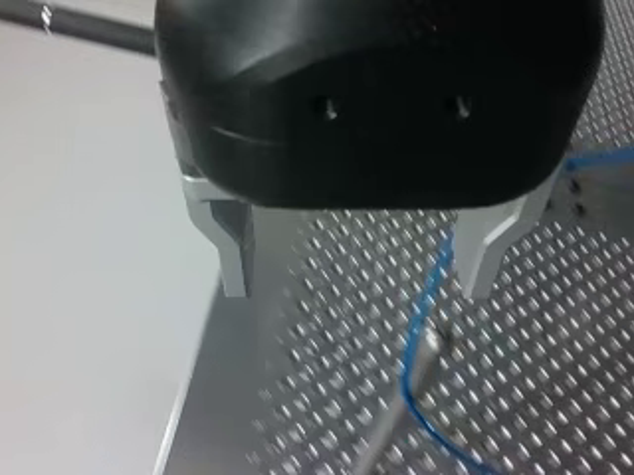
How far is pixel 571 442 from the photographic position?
0.39 m

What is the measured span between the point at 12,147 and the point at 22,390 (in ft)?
0.76

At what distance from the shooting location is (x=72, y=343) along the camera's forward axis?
38.1 cm

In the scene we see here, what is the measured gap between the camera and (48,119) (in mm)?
530

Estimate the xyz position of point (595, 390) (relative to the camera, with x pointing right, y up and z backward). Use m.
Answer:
(0.193, -0.106, -0.417)

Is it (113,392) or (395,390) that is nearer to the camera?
(113,392)

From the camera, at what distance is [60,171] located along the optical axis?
48.9cm

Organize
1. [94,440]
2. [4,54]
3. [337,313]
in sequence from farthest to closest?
[4,54] → [337,313] → [94,440]

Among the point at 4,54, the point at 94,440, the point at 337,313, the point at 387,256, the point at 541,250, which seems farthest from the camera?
the point at 4,54

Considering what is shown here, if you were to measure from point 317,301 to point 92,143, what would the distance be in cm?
24.8

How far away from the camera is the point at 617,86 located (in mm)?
690

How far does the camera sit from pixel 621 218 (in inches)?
21.30

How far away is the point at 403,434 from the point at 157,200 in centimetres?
26.2

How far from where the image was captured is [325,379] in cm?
38.8

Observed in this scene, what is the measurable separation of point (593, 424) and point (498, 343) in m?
0.08

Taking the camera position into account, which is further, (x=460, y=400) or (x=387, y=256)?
(x=387, y=256)

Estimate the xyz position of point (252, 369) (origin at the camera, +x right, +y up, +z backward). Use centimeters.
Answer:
(-4.1, -8.5, -38.4)

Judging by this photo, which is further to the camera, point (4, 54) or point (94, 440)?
point (4, 54)

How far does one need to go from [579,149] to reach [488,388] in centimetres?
30.5

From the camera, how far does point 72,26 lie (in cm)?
64.5

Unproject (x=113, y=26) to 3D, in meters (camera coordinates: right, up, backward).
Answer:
(-0.216, 0.224, -0.647)

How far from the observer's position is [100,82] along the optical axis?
0.58 meters

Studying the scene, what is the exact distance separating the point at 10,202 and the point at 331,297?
0.26 m
